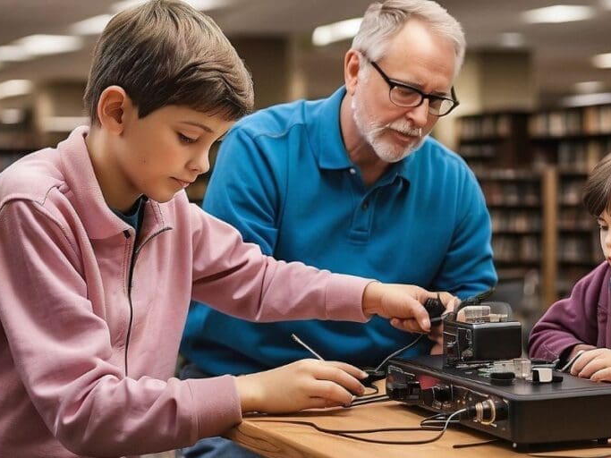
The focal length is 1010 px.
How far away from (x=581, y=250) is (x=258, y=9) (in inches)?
170

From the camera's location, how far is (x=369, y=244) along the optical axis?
1.97m

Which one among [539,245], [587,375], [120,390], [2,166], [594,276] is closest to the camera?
[120,390]

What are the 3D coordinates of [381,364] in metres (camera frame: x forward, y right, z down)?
(1.74, 0.13, 0.23)

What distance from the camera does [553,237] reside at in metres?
9.79

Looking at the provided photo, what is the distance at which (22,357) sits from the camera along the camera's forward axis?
130cm

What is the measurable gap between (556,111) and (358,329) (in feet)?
34.9

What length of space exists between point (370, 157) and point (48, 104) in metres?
17.3

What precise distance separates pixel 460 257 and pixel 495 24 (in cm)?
990

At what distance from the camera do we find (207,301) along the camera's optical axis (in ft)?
5.80

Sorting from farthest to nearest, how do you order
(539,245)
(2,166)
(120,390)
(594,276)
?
(2,166) → (539,245) → (594,276) → (120,390)

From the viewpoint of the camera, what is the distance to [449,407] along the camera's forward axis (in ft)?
4.59

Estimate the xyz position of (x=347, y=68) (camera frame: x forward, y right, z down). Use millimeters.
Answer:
(2047, 86, -326)

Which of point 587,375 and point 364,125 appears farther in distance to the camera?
point 364,125

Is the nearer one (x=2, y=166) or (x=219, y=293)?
(x=219, y=293)

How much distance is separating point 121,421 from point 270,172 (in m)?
0.81

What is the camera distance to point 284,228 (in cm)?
198

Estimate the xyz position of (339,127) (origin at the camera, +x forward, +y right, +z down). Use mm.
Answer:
(2038, 69, -205)

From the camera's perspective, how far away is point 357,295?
171 cm

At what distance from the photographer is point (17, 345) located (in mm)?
1300

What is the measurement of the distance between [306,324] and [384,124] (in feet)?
1.33

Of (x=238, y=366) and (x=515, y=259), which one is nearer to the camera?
(x=238, y=366)

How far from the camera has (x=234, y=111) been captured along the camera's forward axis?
4.69 feet
